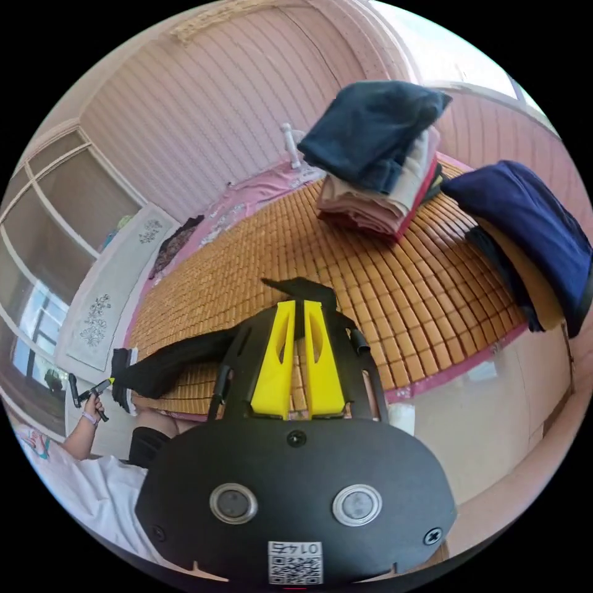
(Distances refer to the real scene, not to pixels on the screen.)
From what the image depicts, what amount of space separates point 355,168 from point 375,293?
0.200 metres

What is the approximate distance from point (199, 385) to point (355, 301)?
0.371m

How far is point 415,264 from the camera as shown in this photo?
25.3cm

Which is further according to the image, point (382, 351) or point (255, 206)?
point (255, 206)

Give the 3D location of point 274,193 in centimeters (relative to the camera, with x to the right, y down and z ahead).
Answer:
(-11.0, -51.6, 71.7)

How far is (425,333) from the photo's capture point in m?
0.199

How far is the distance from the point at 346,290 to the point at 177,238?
1.273m

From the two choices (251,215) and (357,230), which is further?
(251,215)

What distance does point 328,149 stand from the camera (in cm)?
23.4

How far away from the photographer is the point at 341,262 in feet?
1.069

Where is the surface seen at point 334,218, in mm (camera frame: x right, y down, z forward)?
(80, -186, 350)

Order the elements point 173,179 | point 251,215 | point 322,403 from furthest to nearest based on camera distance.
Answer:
point 173,179 > point 251,215 > point 322,403

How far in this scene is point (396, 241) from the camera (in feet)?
0.874

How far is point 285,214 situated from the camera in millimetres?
540

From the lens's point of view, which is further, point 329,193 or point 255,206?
point 255,206

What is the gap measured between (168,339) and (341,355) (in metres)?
0.628

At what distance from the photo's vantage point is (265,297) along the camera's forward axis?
368 millimetres

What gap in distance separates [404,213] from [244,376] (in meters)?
0.292

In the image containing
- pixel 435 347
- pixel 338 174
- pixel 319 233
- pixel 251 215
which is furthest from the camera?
pixel 251 215

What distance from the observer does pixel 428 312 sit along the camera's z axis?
20.9cm

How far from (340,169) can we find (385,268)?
18.4cm

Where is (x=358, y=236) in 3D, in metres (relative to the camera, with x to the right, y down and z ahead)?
(0.129, -0.140, 0.340)

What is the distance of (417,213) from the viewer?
0.990ft
